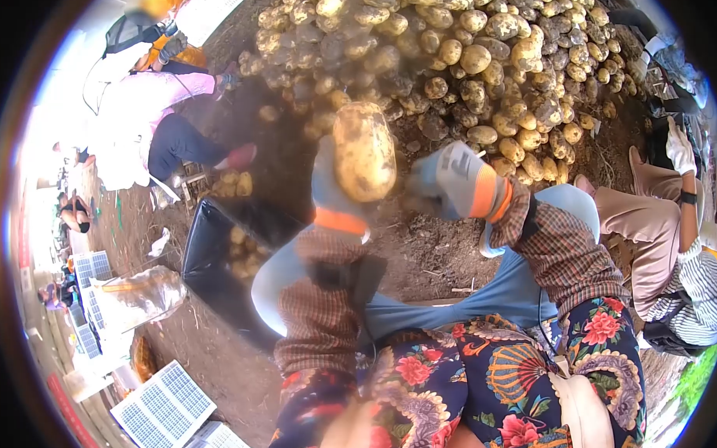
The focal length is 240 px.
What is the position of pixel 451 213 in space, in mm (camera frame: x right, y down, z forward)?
(113, -13, 276)

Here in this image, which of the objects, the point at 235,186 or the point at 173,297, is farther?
the point at 173,297

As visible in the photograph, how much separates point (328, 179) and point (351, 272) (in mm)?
130

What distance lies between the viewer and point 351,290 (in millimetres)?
325

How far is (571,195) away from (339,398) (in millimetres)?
447

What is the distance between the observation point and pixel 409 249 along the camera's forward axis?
763mm

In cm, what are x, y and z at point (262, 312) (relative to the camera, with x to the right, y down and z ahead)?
(-17.5, 15.7, 38.5)

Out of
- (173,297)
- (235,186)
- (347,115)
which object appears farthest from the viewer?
(173,297)

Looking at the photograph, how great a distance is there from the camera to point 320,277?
314 millimetres

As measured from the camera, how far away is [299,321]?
298 millimetres

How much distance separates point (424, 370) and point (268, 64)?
1.06 meters

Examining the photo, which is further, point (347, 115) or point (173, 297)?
point (173, 297)

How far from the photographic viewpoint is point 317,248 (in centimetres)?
31.2

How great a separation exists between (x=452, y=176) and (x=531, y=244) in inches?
5.73

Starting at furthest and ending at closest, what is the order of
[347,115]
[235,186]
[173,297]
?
[173,297], [235,186], [347,115]

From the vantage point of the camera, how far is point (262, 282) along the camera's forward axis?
0.38 m

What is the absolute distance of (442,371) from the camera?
0.22 m

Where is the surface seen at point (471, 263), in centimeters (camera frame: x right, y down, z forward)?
(37.6, 13.2, 72.7)

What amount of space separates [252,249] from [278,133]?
1.522ft

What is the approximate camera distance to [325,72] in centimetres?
66.5

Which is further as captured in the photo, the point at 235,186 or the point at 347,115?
the point at 235,186

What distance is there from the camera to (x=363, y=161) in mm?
280

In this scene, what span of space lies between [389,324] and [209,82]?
106.2 centimetres
